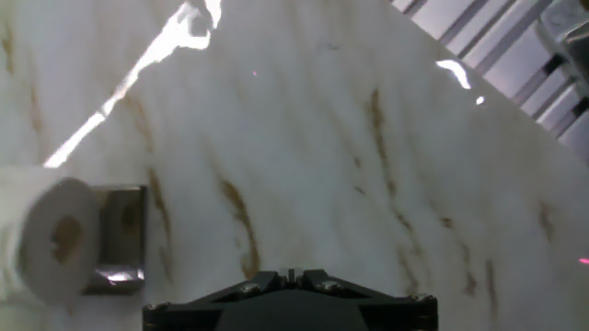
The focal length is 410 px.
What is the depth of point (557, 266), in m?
0.328
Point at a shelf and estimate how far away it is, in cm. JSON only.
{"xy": [121, 233], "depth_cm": 38.2}
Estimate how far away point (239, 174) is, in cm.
37.2
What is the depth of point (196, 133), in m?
0.381
